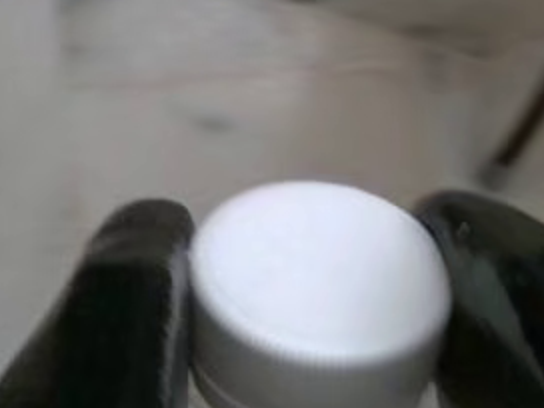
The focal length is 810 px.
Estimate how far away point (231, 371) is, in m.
0.081
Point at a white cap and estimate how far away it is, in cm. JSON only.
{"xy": [319, 281], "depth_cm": 8.2}
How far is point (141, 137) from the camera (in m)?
0.807
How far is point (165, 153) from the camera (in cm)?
80.5
